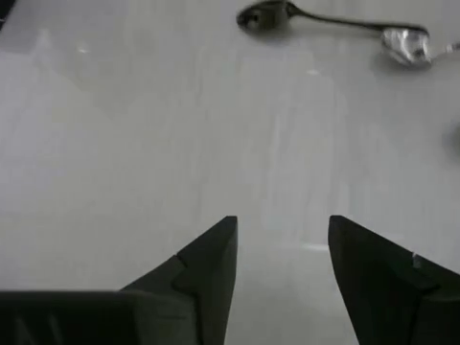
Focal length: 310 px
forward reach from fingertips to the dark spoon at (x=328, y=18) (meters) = 0.208
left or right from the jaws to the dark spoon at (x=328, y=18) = right
